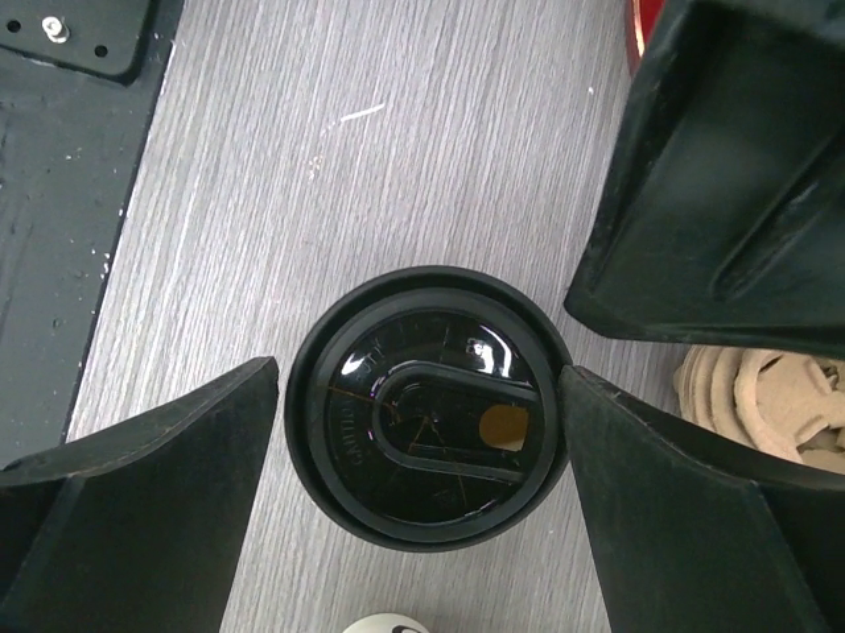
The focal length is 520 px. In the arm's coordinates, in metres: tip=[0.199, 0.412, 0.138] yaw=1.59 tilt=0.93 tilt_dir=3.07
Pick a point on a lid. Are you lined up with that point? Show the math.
Lid: at (424, 431)
Spot straight below the gripper: (414, 378)
Offset right in the picture ≈ 0.003 m
Offset up in the picture ≈ -0.015 m
Picture right, in the arm's axes = (cos(yaw), sin(yaw)) = (cos(1.59), sin(1.59)) = (-0.019, 1.000)
Picture up, in the arm's axes = (-sin(yaw), cos(yaw)) = (-1.000, -0.019)
Move = offset right · picture right + offset up · picture up = 0.003 · (-0.019, 1.000) + (-0.015) · (-1.000, -0.019) = (0.015, 0.003) m
Target = tip + move = (0.199, 0.412) + (0.015, 0.003) = (0.214, 0.415) m
Distance to move = √(0.015² + 0.003²) = 0.015 m
Lined up (within 0.02 m)? 0.015 < 0.02, so yes
